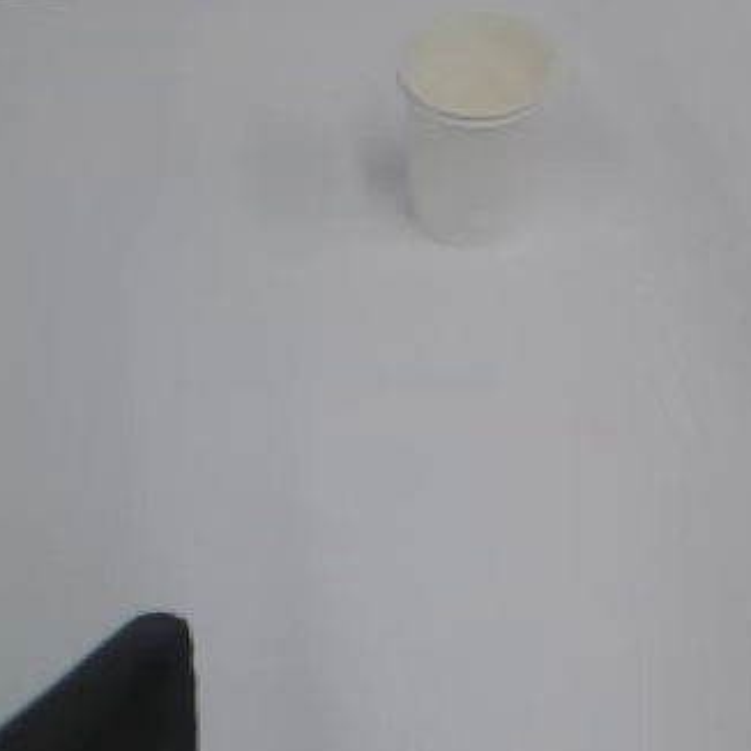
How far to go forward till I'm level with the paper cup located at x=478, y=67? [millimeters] 426 mm
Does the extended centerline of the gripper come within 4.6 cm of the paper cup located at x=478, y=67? Yes
